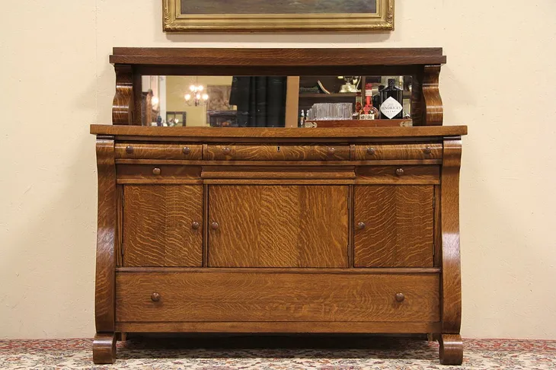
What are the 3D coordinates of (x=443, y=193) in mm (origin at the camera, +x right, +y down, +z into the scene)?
(739, 39, 2645)

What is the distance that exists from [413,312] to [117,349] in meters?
1.44

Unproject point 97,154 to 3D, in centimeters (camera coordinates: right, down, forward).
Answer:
(-79, -14, 260)

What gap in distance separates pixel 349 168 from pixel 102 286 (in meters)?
1.21

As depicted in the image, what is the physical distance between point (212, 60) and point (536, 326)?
221 centimetres

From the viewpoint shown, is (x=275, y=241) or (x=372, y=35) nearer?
(x=275, y=241)

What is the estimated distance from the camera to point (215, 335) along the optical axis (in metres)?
3.15

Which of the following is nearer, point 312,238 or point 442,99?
point 312,238

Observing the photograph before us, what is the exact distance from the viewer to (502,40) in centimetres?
314

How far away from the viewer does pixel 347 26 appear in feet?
10.2

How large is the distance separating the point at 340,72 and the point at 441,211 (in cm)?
91

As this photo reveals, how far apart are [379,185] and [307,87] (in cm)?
73

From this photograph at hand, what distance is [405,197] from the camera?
8.71 feet

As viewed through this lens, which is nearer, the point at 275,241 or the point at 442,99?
the point at 275,241

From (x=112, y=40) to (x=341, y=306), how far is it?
71.4 inches

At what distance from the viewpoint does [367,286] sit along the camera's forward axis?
263 centimetres

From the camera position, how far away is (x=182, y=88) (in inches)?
121

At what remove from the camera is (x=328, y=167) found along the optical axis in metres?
2.65

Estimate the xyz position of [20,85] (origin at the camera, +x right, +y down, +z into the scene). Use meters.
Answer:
(-1.36, -0.53, 3.14)

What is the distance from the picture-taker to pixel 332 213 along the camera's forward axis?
2646 millimetres

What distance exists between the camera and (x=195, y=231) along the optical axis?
2646 millimetres
